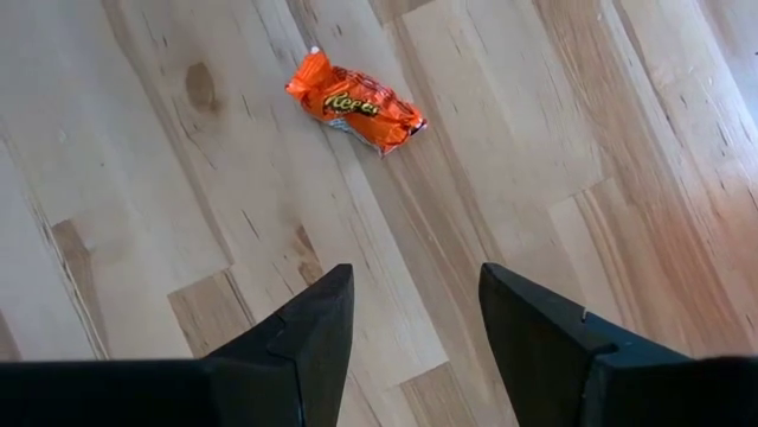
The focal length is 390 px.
Pointing the TCP at the single orange candy at (354, 113) means moving it in the image up.
To reach the single orange candy at (354, 113), the hand has to go left.
Projected onto the approach axis, the distance from the fingertips to the single orange candy at (354, 113) comes to 4.5 inches.
